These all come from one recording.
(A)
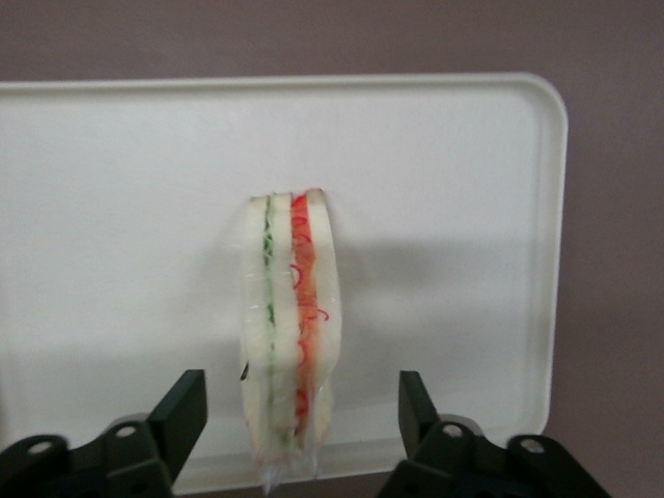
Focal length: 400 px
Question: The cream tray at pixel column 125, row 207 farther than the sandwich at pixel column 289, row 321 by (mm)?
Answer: 43mm

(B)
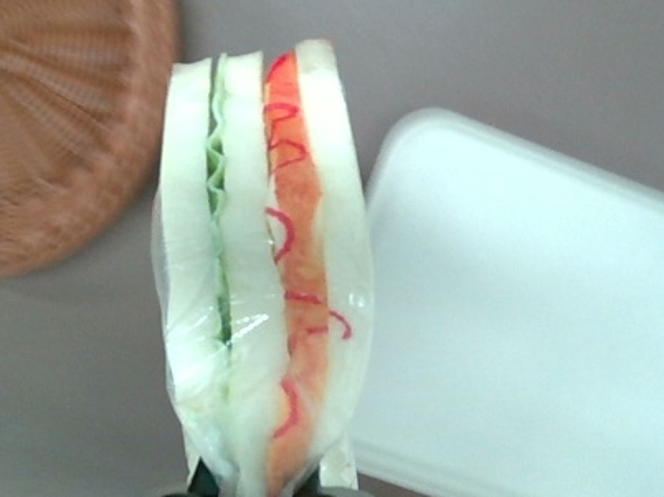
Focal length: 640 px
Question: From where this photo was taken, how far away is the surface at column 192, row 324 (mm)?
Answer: 128mm

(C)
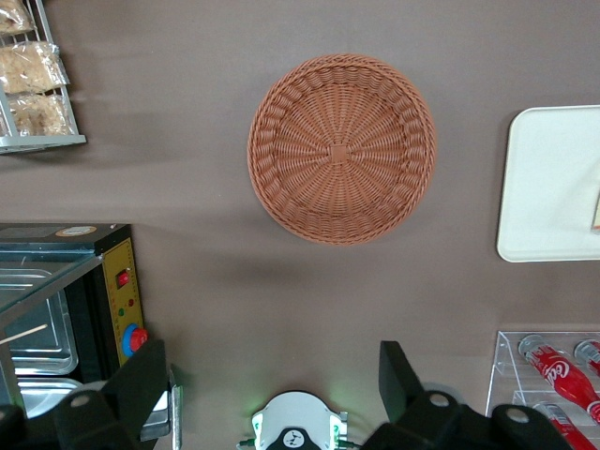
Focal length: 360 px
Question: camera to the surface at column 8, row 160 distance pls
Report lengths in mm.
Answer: 638mm

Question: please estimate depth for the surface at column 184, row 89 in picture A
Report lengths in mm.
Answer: 236mm

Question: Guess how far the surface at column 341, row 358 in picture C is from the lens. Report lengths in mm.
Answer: 727mm

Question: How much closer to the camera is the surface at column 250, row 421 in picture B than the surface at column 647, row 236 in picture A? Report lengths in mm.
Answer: 163mm

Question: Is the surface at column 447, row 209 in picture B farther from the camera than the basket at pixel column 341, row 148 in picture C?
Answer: no

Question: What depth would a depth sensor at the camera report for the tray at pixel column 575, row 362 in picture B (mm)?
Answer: 469mm

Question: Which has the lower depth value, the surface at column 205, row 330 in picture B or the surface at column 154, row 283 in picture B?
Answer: the surface at column 205, row 330 in picture B

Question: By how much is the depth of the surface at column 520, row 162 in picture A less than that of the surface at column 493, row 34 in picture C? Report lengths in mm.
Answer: 291mm

